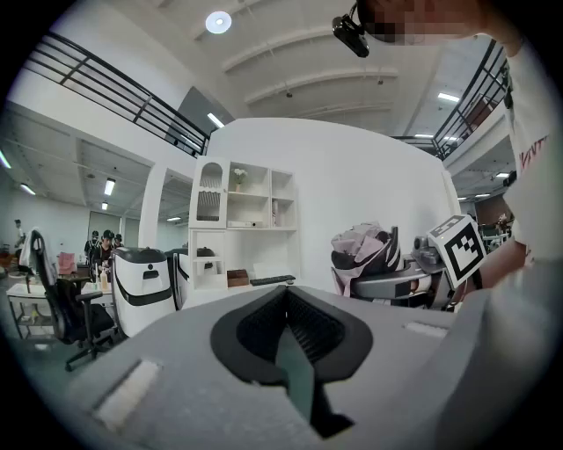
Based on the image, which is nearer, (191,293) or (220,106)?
(191,293)

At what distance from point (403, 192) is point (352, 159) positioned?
0.668 metres

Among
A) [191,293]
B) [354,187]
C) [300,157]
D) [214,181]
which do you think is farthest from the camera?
[300,157]

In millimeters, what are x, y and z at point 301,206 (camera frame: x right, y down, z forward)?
(183, -185, 1454)

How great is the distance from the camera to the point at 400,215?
3.583 feet

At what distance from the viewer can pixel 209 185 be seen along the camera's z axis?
3.405 feet

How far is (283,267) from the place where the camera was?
4.714 ft

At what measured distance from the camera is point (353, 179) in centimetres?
131.1

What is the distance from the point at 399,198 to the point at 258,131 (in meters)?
2.346

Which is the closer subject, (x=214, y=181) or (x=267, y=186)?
(x=214, y=181)

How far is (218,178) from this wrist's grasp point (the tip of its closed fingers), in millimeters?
1226

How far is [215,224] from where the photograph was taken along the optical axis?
1020 mm

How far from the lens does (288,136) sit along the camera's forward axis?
1.759 metres

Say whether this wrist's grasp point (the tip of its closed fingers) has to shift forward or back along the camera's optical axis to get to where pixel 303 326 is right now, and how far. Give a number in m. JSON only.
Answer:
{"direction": "back", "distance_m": 0.029}

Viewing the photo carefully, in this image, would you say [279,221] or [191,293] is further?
[279,221]

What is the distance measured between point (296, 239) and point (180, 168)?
8.151 ft

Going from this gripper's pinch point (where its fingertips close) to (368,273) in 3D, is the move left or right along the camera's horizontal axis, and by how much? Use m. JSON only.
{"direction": "right", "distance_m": 0.116}

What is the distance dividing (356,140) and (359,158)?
11.54 inches

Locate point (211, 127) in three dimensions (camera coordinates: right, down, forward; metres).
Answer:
(-2.187, -2.900, 3.165)

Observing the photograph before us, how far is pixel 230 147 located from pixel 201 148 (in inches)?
41.20

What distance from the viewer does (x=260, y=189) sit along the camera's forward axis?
1.492m

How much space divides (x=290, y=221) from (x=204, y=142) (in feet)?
10.147

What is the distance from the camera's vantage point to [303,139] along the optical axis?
1648mm

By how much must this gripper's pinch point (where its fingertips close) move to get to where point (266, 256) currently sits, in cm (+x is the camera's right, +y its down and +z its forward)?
(-23.7, 34.9, 149.1)

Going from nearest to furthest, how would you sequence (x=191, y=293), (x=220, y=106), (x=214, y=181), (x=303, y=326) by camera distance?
1. (x=303, y=326)
2. (x=191, y=293)
3. (x=214, y=181)
4. (x=220, y=106)

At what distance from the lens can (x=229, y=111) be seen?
3.194m

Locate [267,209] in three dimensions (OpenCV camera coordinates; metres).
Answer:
(-0.166, -0.138, 1.294)
